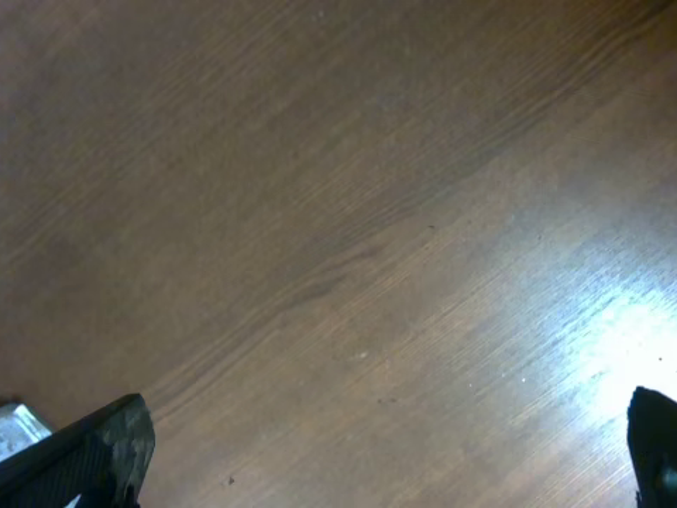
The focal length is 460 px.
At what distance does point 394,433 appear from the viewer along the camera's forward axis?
0.38 m

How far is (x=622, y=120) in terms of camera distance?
34.9 centimetres

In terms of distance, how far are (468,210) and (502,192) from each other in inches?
1.22

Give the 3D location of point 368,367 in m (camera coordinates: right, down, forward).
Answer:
(0.026, 0.094, 0.377)

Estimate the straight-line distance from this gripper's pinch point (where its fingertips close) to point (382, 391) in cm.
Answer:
29.7

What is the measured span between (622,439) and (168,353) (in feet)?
1.18

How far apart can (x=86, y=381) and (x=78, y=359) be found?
0.065 feet

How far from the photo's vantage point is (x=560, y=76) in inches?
13.73

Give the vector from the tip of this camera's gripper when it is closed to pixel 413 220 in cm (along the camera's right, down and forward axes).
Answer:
(5.4, -6.1, 27.0)

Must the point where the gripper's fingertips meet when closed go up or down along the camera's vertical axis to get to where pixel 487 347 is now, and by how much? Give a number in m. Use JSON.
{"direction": "down", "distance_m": 0.043}

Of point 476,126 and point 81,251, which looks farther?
point 81,251

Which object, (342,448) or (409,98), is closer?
(409,98)

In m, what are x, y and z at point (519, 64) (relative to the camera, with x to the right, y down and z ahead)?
(0.144, -0.150, 0.350)

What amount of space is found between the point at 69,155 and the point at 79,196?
0.03 meters

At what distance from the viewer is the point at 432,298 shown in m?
0.37

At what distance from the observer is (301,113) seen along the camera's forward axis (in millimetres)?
362

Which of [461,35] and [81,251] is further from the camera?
[81,251]

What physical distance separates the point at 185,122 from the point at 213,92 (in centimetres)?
3.2

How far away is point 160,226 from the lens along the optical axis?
1.231ft

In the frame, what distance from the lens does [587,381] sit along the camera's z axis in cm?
37.0

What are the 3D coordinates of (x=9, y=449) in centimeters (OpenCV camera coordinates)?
(-23.5, 14.0, 34.5)

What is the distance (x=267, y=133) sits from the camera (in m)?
0.36

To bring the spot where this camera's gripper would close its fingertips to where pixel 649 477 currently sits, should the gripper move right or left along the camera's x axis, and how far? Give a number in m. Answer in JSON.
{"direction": "right", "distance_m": 0.050}

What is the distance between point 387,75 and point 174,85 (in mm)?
166

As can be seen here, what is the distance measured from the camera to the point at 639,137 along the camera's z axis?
350 millimetres
